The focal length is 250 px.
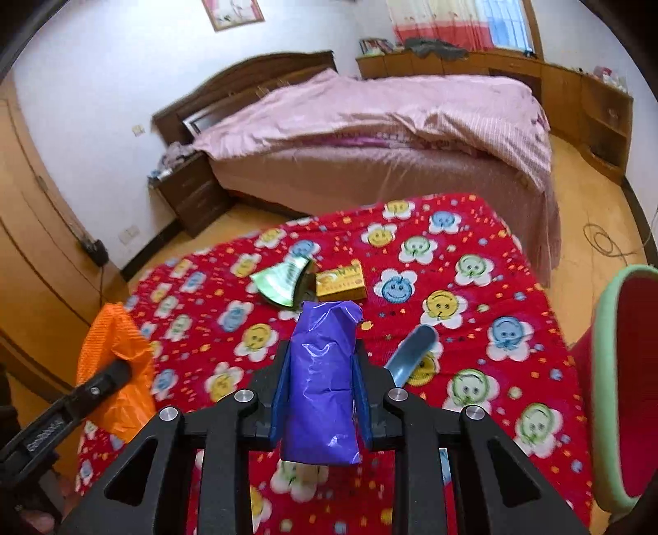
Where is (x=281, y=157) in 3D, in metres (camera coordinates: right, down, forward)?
(-0.182, -0.538, 0.997)

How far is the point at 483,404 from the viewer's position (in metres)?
0.13

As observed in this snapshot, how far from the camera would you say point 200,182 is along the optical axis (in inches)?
60.04

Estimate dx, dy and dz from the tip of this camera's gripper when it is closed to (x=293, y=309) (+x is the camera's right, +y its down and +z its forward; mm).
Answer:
(-28, -11, 101)

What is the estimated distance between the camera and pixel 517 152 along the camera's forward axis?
409mm

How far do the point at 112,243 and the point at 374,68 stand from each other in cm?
338.9

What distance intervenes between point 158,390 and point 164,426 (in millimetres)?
212

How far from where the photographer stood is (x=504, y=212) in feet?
1.69

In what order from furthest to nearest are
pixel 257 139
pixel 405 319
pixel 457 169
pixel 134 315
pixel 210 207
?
1. pixel 210 207
2. pixel 257 139
3. pixel 457 169
4. pixel 134 315
5. pixel 405 319

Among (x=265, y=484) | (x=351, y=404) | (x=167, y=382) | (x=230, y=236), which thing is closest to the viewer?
(x=351, y=404)

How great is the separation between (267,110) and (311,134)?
1.00 metres

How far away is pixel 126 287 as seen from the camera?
1551 millimetres

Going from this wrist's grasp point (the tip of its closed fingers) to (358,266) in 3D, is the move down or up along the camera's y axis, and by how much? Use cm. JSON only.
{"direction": "up", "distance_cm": 5.0}

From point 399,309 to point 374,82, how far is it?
2252mm

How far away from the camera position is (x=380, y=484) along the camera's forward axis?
11.6cm

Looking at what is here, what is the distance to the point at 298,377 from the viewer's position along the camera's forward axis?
10.0 cm

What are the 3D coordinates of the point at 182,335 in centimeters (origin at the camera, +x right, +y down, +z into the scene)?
(-16.1, 6.1, 25.5)

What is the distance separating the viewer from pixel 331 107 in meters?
1.12

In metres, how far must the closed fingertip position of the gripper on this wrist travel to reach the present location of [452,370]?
0.09

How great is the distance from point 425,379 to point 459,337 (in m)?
0.04

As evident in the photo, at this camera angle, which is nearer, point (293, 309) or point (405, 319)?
point (405, 319)

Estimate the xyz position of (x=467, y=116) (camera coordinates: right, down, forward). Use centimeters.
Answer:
(37.0, -42.2, 47.1)

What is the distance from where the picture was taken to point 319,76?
1.95 meters

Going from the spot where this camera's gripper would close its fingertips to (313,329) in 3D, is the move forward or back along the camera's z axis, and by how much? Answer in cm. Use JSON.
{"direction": "back", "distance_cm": 1.8}

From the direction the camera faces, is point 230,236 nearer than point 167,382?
No

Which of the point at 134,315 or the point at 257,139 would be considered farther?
the point at 257,139
